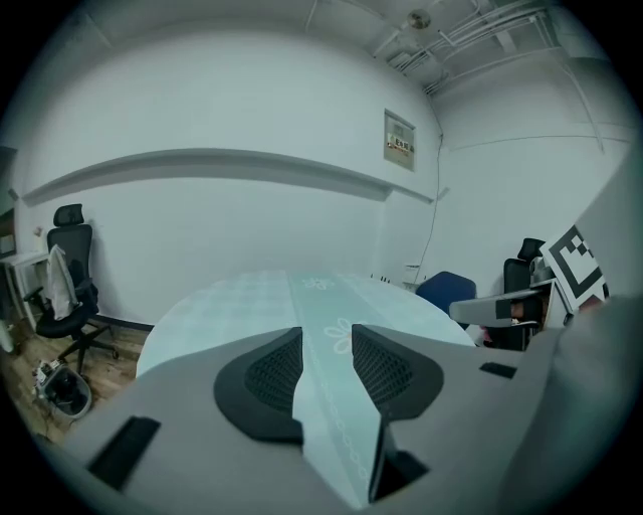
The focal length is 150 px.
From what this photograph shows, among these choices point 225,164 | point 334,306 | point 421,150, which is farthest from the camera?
point 421,150

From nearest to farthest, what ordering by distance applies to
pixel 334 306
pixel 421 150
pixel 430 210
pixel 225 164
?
pixel 334 306 < pixel 225 164 < pixel 421 150 < pixel 430 210

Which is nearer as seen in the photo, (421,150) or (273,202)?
(273,202)

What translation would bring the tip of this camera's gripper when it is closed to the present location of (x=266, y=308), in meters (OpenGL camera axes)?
(-0.188, -0.117, -0.352)

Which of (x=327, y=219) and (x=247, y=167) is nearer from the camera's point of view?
(x=247, y=167)

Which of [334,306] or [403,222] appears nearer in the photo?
[334,306]

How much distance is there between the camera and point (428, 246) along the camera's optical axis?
1.575m

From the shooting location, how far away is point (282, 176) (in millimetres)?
1011

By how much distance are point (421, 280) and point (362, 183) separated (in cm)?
133.3

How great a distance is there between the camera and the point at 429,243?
5.117 feet

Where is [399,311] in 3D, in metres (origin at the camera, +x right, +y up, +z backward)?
(0.281, -0.203, -0.501)

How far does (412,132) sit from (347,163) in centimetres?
96.9

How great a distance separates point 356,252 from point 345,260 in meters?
0.128

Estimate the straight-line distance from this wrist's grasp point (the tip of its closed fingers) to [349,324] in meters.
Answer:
0.351

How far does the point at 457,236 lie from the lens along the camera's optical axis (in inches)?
49.64

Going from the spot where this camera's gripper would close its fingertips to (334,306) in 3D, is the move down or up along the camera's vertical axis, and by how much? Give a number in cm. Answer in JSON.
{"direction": "down", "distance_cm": 12.5}

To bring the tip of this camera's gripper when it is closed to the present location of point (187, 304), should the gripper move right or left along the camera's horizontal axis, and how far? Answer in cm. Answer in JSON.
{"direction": "left", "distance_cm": 45.0}

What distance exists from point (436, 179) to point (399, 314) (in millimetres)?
1721

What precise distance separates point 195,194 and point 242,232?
436 mm

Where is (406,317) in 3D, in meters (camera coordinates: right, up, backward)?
(0.291, -0.213, -0.464)

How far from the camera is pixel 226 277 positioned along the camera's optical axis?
101.8cm

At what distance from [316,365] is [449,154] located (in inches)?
85.73

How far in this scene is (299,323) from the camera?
0.404 meters

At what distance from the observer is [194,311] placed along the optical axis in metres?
0.365

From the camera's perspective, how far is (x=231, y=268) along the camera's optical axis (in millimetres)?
1021

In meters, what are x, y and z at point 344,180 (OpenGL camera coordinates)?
(0.183, 0.627, -1.181)

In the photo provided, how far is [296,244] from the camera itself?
116.4 centimetres
